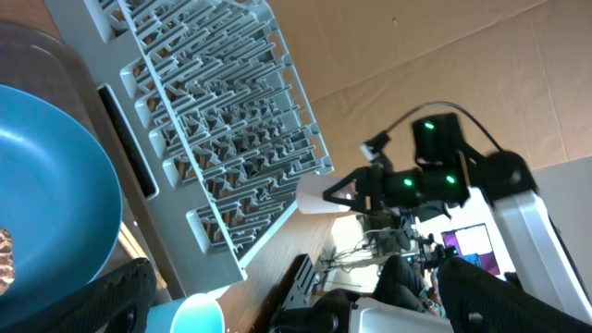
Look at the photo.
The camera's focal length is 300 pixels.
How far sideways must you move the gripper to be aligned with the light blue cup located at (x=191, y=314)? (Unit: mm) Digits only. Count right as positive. -119
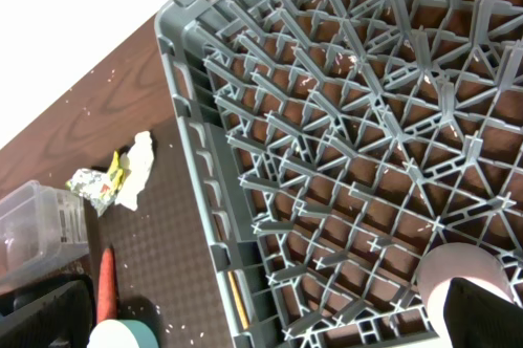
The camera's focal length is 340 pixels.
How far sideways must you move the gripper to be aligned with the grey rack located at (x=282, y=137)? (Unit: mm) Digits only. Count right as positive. +12
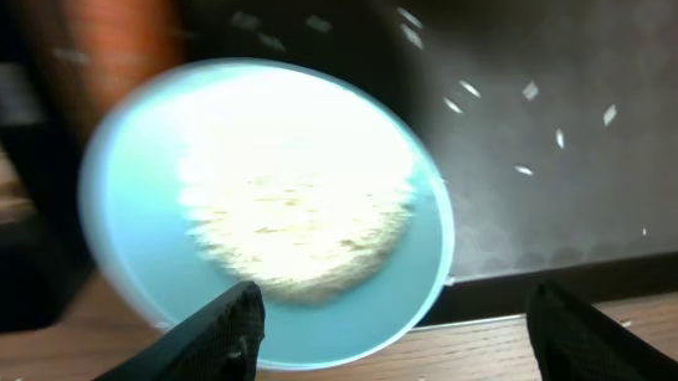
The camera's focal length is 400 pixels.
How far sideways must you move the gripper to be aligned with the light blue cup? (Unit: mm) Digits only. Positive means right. -29
